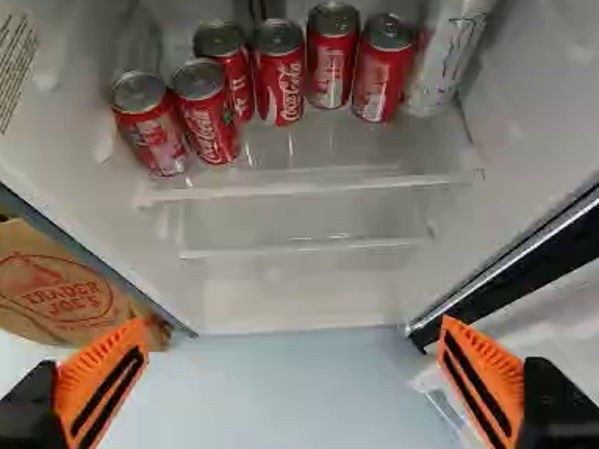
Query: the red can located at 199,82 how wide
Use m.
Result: 0.045 m
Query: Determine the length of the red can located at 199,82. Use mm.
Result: 104 mm
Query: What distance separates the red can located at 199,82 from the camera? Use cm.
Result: 34.8 cm
